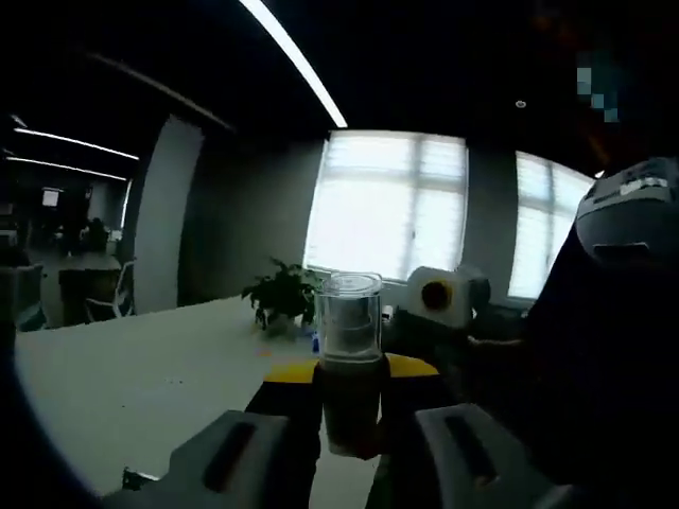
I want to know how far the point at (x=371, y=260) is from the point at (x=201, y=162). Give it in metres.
2.99 m.
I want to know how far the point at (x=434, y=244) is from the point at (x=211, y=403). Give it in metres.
2.36 m.
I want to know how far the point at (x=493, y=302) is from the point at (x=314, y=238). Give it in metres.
2.24 m.
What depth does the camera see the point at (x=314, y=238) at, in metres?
2.68 m.
